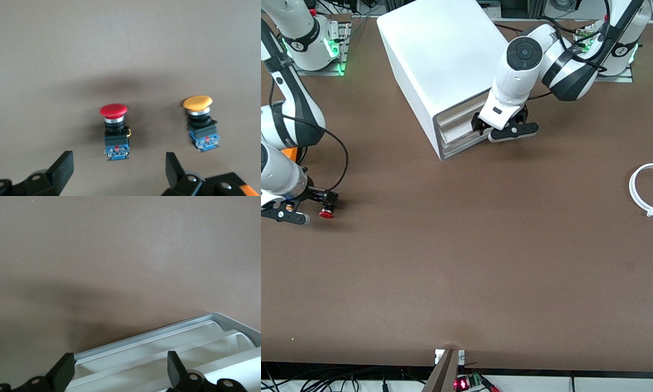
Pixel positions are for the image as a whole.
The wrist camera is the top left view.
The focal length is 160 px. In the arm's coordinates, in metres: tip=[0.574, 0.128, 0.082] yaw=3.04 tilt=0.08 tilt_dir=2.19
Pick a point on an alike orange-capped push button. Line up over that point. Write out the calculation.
Alike orange-capped push button: pixel (201, 122)
Going straight down, the gripper lands at: (121, 132)
Gap right in the image ≈ 0.118 m
Gap up in the image ≈ 0.012 m
Image right, in the arm's axes = (cos(yaw), sin(yaw)) = (cos(3.04), sin(3.04)) = (-0.995, 0.101)
Image up, in the arm's axes = (-sin(yaw), cos(yaw)) = (-0.101, -0.995)
Move = gap right × image right + gap up × image up = 0.118 × (-0.995, 0.101) + 0.012 × (-0.101, -0.995) = (-0.119, 0.000) m
Target = tip + move = (0.574, 0.128) + (-0.119, 0.000) = (0.455, 0.128) m
Length of the move = √((-0.119)² + 0.000²) = 0.119 m
Lined up already (within 0.02 m)? 0.119 ≥ 0.02, so no
